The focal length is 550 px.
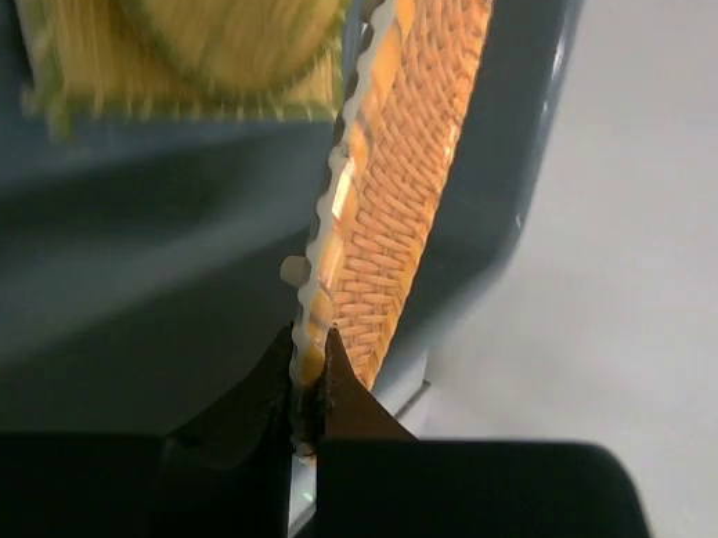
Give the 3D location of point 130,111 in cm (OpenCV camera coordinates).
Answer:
(-10.2, -7.0, 23.6)

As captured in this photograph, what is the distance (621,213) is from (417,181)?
21.74 inches

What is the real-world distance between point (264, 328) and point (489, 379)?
2.024 ft

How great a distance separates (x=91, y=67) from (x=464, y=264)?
0.27 m

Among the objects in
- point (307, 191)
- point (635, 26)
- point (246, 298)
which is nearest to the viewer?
point (246, 298)

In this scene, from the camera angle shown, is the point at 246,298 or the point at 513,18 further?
the point at 513,18

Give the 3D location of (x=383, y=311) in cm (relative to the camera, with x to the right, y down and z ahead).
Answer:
(0.9, 1.6, 20.4)

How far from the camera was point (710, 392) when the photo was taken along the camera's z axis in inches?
26.02

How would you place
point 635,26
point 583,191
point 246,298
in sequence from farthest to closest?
point 583,191
point 635,26
point 246,298

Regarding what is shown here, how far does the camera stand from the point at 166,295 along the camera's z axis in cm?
27.6

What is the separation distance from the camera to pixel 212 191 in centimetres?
31.4

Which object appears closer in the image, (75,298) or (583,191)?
(75,298)

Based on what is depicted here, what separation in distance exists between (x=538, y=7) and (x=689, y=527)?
715 millimetres

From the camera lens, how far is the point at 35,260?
23.3cm

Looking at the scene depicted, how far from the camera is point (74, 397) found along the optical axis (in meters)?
0.21

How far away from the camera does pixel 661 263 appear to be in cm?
64.6

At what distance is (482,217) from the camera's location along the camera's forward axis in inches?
15.31

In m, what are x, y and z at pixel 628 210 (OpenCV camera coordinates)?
(0.315, -0.068, 0.648)

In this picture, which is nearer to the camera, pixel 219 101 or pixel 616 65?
pixel 219 101

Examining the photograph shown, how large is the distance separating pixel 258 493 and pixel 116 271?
244mm

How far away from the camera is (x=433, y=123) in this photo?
0.591ft

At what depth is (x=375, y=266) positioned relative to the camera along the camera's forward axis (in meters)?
0.18

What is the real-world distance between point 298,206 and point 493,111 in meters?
0.15
